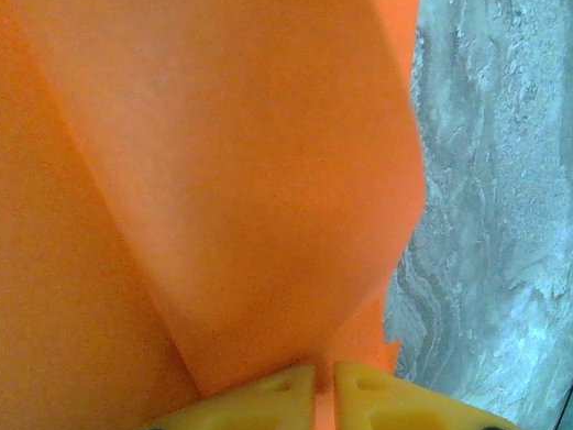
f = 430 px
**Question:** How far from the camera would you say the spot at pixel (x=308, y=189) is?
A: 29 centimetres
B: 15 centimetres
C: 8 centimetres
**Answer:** C

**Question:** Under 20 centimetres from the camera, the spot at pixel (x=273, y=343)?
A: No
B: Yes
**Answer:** B

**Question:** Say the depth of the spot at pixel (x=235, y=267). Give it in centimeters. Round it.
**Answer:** 7 centimetres

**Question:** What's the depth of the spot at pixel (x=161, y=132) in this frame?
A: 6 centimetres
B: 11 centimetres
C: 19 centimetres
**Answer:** A

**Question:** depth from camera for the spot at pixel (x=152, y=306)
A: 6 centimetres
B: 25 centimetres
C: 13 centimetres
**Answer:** A

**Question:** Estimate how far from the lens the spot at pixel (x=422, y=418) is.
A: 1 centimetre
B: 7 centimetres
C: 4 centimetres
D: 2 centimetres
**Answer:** B

